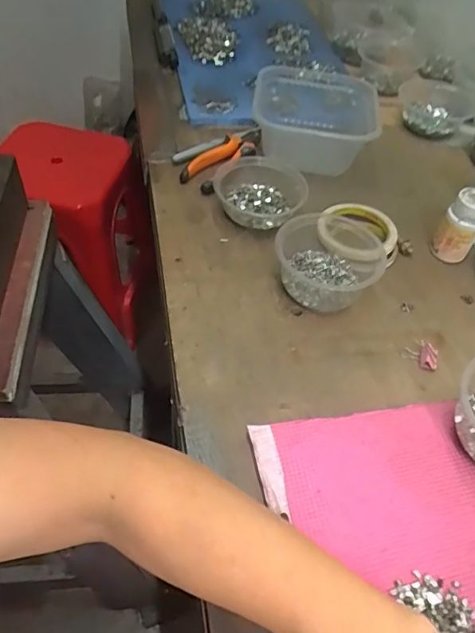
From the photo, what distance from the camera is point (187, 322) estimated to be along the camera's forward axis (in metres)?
0.53

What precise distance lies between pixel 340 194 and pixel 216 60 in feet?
1.27

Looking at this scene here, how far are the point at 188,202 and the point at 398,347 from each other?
1.047 ft

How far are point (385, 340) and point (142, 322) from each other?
866 millimetres

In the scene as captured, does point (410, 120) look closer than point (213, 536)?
No

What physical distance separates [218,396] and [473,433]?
228 mm

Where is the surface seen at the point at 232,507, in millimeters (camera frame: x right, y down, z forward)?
(-3, 117, 309)

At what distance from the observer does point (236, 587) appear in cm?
28.8

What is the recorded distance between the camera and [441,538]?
0.40 metres

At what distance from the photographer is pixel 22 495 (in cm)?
25.9

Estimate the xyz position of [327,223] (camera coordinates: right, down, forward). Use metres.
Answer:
(0.108, -0.112, 0.605)

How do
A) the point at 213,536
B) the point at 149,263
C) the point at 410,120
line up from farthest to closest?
the point at 149,263, the point at 410,120, the point at 213,536

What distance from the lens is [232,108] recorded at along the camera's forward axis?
78.8 centimetres

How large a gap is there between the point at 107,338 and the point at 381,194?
1.826 feet

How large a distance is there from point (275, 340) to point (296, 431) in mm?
106

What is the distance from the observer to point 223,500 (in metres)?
0.31

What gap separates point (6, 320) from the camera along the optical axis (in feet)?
1.83

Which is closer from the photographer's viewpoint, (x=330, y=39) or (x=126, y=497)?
(x=126, y=497)

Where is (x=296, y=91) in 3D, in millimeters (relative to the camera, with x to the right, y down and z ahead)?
(91, -344, 770)

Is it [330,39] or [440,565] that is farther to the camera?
[330,39]

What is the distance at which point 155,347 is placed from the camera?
52.07 inches

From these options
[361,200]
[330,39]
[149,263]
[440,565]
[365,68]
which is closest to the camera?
[440,565]

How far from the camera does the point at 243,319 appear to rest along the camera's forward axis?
53.8 centimetres
